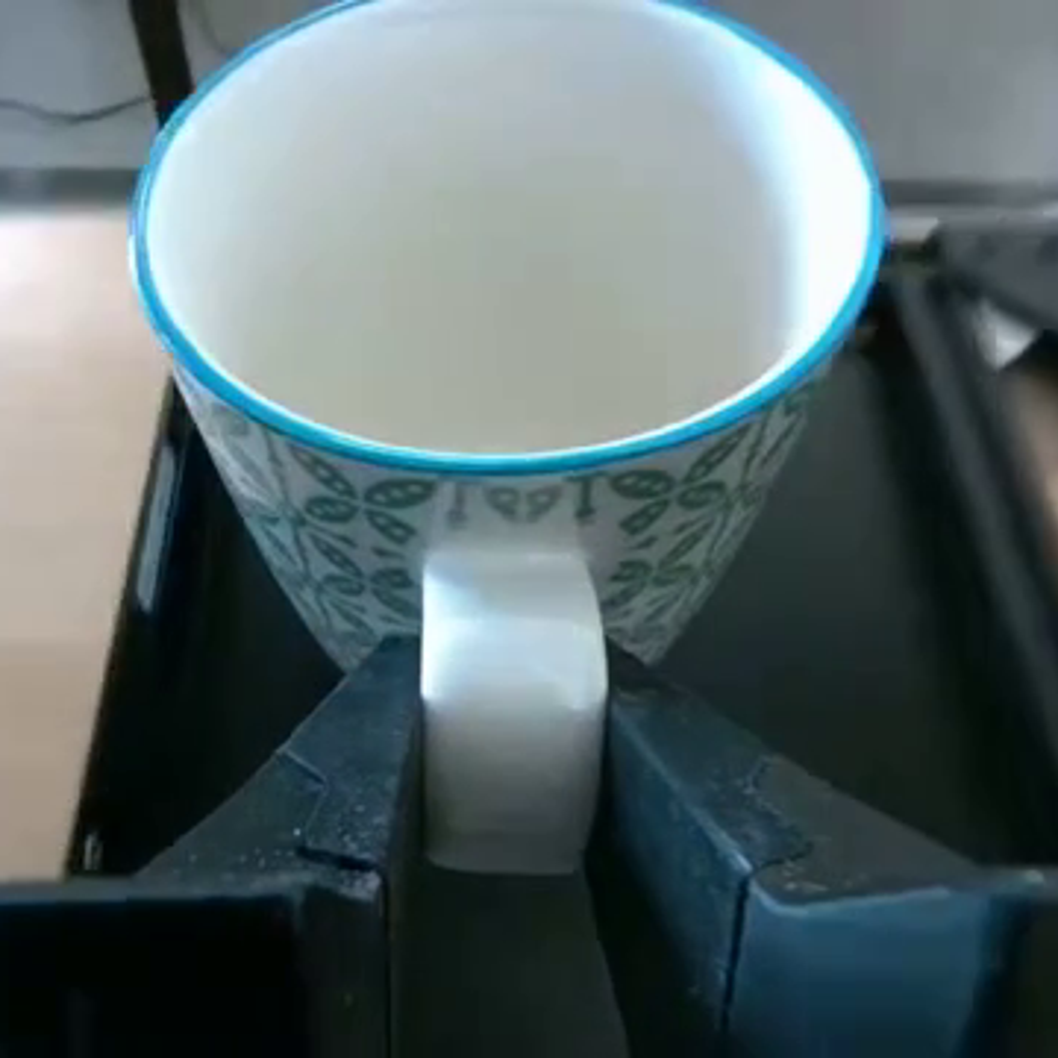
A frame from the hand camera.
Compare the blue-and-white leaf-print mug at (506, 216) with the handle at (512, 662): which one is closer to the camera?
handle
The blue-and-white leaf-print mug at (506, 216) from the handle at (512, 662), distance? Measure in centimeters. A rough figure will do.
9
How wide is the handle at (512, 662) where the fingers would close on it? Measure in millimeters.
17
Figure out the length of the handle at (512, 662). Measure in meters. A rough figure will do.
0.03
